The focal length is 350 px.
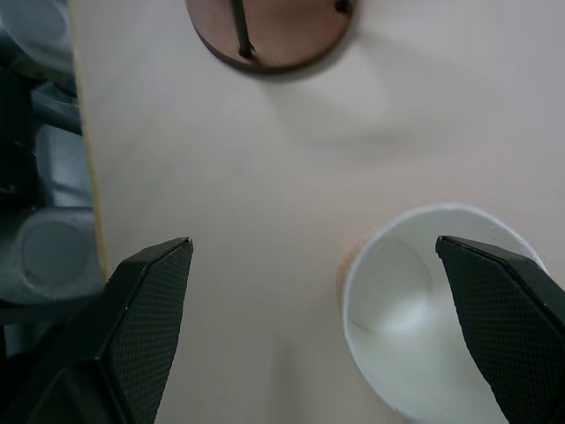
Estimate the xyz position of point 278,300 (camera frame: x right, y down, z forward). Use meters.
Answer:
(0.001, 0.052, 0.203)

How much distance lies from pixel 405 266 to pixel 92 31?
0.246 m

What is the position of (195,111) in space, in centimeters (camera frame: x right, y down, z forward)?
(-5.1, -6.3, 21.6)

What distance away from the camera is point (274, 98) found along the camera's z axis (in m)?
0.217

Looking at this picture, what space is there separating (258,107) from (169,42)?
2.82 inches

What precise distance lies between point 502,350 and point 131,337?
0.076m

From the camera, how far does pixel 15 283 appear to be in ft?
1.035

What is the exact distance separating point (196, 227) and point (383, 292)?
0.117 m

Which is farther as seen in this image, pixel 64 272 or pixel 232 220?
pixel 64 272

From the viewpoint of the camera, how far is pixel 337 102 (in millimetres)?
217

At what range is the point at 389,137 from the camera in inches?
8.46

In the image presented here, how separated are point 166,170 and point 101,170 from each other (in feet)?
0.133

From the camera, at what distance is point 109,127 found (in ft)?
0.706

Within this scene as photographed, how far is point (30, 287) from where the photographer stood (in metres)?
0.320

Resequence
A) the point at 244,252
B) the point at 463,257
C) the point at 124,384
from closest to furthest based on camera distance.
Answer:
the point at 124,384 < the point at 463,257 < the point at 244,252

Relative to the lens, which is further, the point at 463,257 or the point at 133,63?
the point at 133,63

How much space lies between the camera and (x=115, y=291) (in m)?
0.067

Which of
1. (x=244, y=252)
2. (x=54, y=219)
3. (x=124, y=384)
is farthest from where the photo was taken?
(x=54, y=219)

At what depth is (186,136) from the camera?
0.215 m

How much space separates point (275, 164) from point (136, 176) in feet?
0.283

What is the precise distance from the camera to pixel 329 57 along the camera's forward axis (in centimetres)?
21.9

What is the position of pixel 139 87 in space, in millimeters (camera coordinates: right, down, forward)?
(-88, -79, 217)
